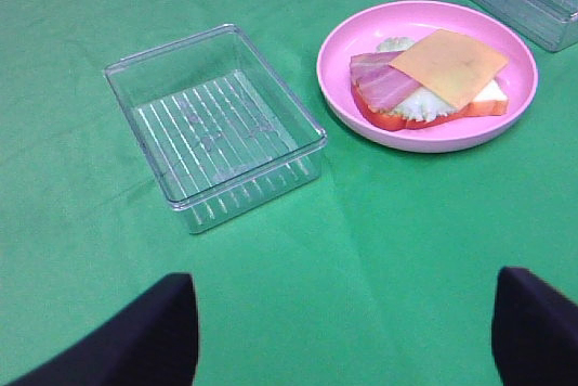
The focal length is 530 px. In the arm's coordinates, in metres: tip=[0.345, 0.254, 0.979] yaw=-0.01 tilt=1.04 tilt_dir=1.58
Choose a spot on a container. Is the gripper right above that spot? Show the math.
Container: pixel (228, 139)
Going straight down, the gripper lands: below the image
Gap right in the image: about -0.107 m
Gap up in the image: about 0.281 m
Image right, in the arm's axes = (cos(yaw), sin(yaw)) = (cos(-0.01), sin(-0.01)) = (1.000, -0.010)
Image up, in the arm's axes = (-sin(yaw), cos(yaw)) = (0.010, 1.000)
Move = gap right * image right + gap up * image up = -0.107 * (1.000, -0.010) + 0.281 * (0.010, 1.000) = (-0.104, 0.282) m
Goal = tip + move = (0.345, 0.254) + (-0.104, 0.282) = (0.241, 0.536) m
Length of the move = sqrt((-0.104)^2 + 0.282^2) = 0.301 m
Lined up (within 0.02 m)? 0.301 >= 0.02, so no
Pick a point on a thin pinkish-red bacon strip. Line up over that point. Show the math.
Thin pinkish-red bacon strip: pixel (382, 85)
Going straight down, the gripper lands: below the image
Gap right in the image: about 0.037 m
Gap up in the image: about 0.322 m
Image right, in the arm's axes = (cos(yaw), sin(yaw)) = (cos(-0.01), sin(-0.01)) = (1.000, -0.010)
Image up, in the arm's axes = (-sin(yaw), cos(yaw)) = (0.010, 1.000)
Move = gap right * image right + gap up * image up = 0.037 * (1.000, -0.010) + 0.322 * (0.010, 1.000) = (0.040, 0.322) m
Goal = tip + move = (0.345, 0.254) + (0.040, 0.322) = (0.385, 0.576) m
Length of the move = sqrt(0.040^2 + 0.322^2) = 0.324 m
Lined up already (within 0.02 m)? 0.324 >= 0.02, so no
